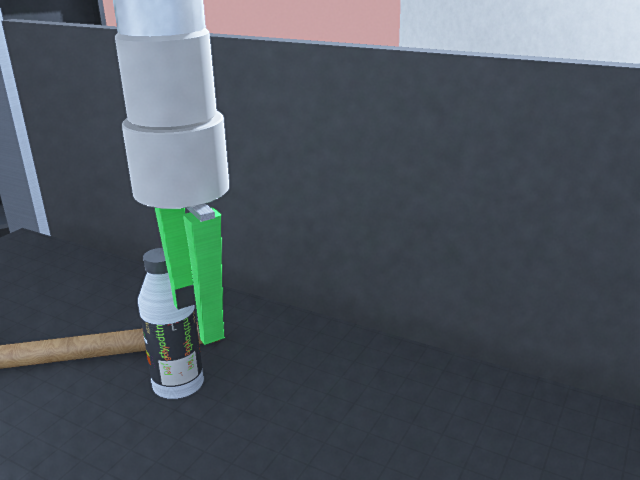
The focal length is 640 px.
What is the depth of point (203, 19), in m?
0.440
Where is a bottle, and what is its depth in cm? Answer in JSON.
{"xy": [168, 333], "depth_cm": 61.5}
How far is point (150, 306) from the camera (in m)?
0.604
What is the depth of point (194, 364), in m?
0.647
